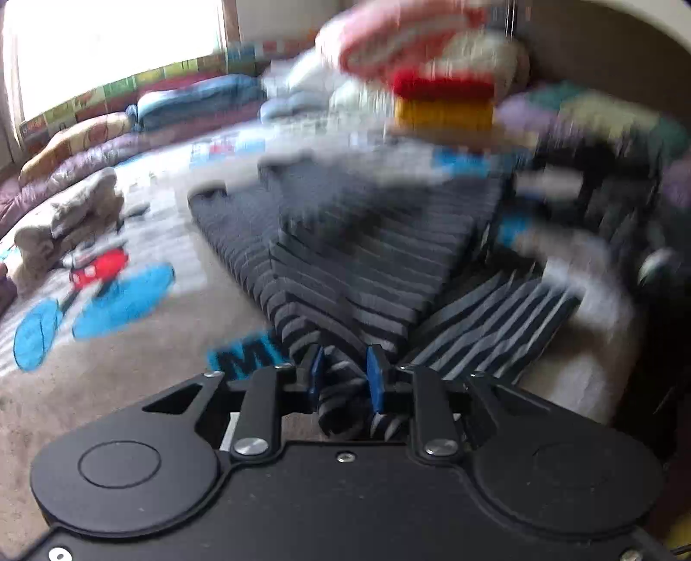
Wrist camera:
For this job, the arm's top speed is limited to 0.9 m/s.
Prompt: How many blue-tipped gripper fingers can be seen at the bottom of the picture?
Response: Two fingers

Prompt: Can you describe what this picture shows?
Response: A black gripper is held over a dark striped cloth item on a bed with a cartoon-print sheet, with folded bedding piled up behind it.

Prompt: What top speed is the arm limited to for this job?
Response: The arm's top speed is limited to 0.9 m/s.

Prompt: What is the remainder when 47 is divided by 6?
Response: The remainder is 5.

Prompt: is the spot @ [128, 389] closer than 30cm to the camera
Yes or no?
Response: Yes.

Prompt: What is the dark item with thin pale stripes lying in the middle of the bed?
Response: It looks like a striped piece of clothing.

